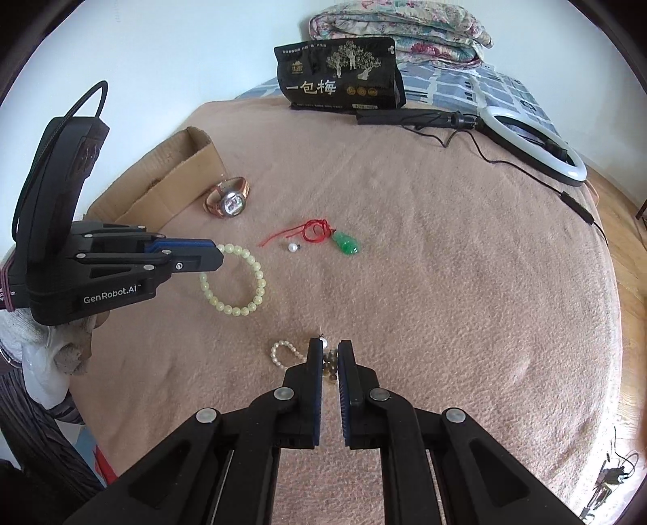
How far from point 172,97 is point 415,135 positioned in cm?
64.1

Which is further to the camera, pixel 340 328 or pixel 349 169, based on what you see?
pixel 349 169

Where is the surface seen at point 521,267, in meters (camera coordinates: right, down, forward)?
(0.193, -0.012, 0.190)

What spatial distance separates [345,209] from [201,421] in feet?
0.770

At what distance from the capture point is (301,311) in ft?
0.667

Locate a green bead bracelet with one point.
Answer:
(239,278)

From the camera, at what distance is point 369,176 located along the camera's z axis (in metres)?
0.277

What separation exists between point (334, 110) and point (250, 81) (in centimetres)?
54.5

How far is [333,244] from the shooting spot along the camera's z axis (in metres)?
0.232

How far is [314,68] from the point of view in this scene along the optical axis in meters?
0.327

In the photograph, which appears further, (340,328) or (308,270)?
(308,270)

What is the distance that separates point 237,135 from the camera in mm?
395

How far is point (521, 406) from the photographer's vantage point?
13.2 centimetres

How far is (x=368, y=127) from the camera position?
343mm

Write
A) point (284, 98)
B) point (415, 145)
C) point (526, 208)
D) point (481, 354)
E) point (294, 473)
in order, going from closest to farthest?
1. point (294, 473)
2. point (481, 354)
3. point (526, 208)
4. point (415, 145)
5. point (284, 98)

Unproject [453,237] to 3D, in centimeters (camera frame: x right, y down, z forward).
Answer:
(12.3, -4.2, 21.7)

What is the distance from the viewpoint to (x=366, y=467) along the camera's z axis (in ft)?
0.448

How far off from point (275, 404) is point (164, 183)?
1.010 feet
